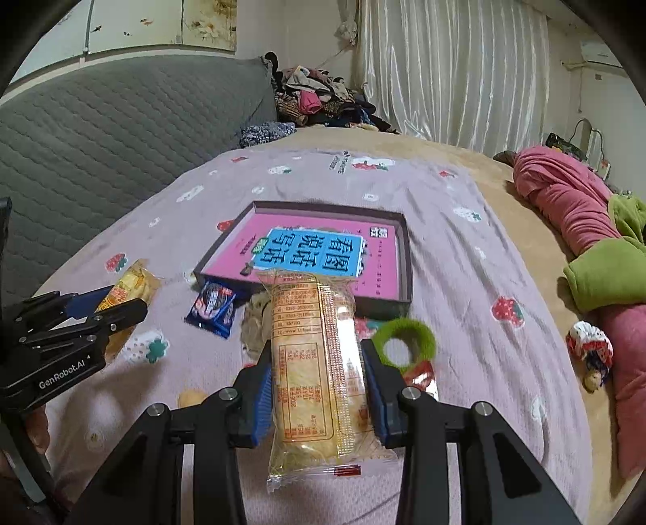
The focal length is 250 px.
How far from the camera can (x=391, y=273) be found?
359mm

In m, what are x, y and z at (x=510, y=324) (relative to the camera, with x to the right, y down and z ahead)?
(0.265, 0.059, 0.268)

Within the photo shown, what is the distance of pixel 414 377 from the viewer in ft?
0.620

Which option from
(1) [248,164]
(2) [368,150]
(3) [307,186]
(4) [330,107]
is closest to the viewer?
(3) [307,186]

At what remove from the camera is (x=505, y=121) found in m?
1.681

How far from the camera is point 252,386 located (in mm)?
80

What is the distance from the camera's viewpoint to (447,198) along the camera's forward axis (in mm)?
552

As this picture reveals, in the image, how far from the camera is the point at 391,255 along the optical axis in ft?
1.283

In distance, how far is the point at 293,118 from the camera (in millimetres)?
1477

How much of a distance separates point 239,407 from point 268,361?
2.7cm

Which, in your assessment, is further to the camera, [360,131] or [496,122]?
[496,122]

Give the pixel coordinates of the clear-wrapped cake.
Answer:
(318, 375)

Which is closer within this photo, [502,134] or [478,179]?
[478,179]

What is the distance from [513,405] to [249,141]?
140.5 centimetres

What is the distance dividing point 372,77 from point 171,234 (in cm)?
246.6

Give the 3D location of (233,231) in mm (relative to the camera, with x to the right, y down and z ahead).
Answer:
(-160, -94, 432)

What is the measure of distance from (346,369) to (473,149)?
2901mm

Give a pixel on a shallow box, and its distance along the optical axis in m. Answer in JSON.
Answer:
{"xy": [405, 258], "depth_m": 0.362}

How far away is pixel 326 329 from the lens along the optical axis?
104mm
